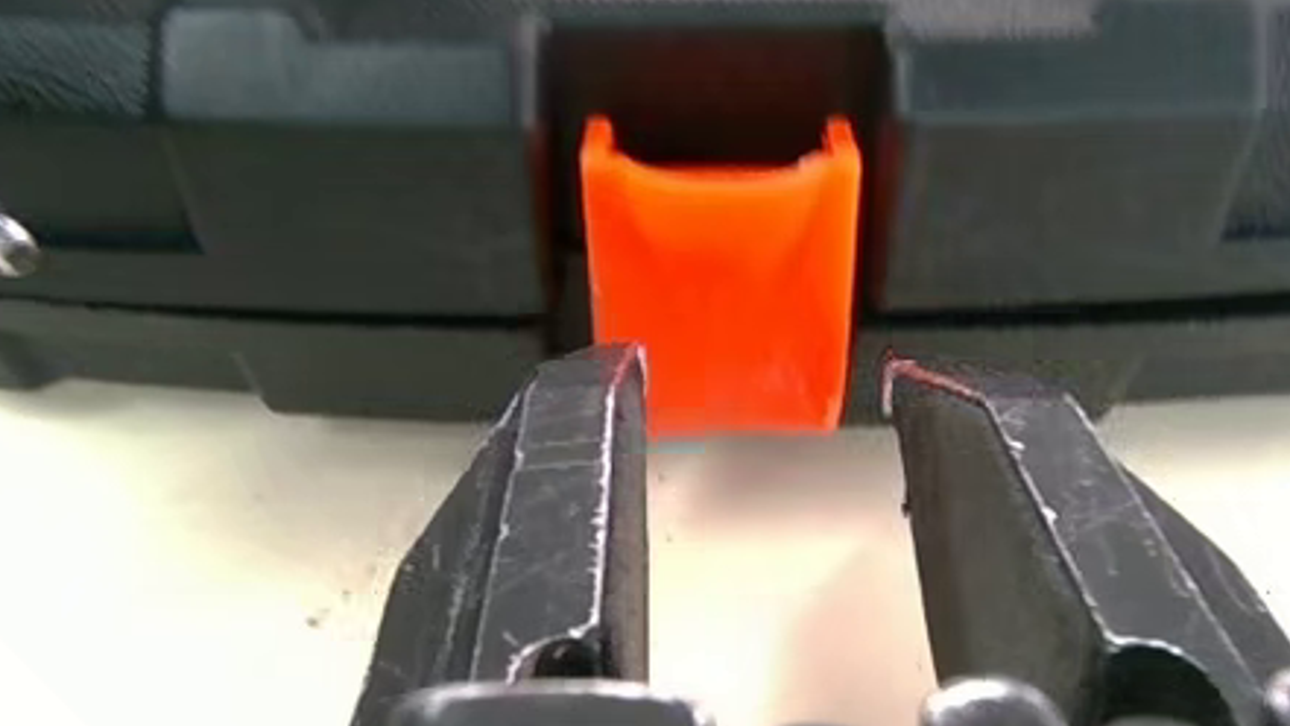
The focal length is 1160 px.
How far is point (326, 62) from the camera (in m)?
0.110
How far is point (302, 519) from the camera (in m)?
0.141
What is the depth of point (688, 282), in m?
0.105
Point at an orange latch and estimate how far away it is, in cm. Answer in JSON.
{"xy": [718, 267], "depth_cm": 10.4}
